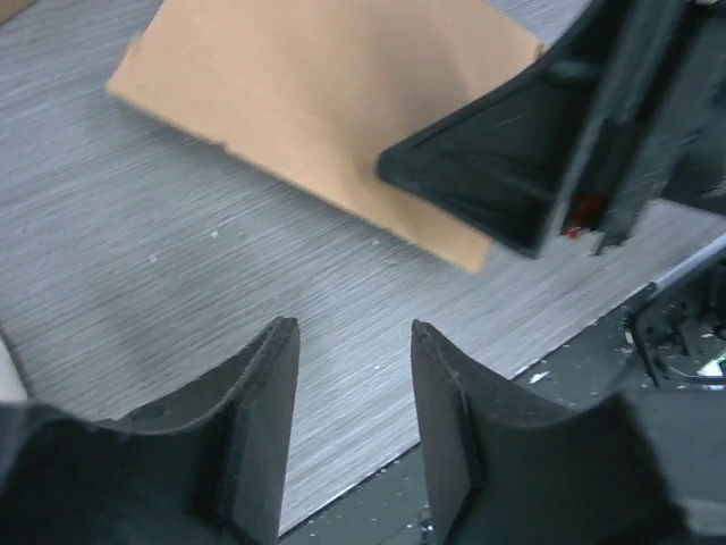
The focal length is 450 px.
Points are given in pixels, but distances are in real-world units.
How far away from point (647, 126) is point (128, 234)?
234 millimetres

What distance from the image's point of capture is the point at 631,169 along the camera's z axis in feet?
0.448

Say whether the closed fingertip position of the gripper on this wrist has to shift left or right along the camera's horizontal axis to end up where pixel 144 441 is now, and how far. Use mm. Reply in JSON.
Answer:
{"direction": "left", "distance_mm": 19}

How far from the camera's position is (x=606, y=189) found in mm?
153

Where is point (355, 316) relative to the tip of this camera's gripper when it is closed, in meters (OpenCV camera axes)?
(-0.002, 0.007, 0.123)

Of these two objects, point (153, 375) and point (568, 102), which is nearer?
point (568, 102)

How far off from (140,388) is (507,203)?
0.675 feet

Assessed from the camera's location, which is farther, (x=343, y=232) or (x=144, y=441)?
(x=343, y=232)

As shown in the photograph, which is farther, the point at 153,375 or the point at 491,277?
the point at 491,277

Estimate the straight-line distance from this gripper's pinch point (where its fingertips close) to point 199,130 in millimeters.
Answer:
115

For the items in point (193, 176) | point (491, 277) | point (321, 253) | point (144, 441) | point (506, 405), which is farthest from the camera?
point (491, 277)

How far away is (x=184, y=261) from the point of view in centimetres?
24.2

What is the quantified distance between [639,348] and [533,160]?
0.840 feet

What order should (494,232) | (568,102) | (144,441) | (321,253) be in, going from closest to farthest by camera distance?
(144,441)
(568,102)
(494,232)
(321,253)

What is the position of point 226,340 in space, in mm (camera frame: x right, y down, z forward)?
(-77, 36, 249)

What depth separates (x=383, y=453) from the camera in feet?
0.913

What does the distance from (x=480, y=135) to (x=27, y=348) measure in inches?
9.24

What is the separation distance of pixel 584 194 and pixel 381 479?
0.208m

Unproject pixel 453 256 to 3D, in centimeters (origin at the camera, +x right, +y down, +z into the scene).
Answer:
(4.8, -1.0, 24.1)

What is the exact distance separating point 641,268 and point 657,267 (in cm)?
1.7

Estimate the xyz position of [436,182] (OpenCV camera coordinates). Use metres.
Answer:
(0.030, -0.038, 0.183)

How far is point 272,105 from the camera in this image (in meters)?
0.205

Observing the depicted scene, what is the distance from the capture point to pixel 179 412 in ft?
0.239

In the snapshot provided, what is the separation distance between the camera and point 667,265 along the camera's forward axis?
1.161 feet

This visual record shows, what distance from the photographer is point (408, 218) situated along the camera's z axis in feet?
0.755

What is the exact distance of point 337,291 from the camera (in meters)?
0.269

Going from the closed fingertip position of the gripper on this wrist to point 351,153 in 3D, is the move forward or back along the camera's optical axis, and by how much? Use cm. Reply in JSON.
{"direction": "forward", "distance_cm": 7.0}
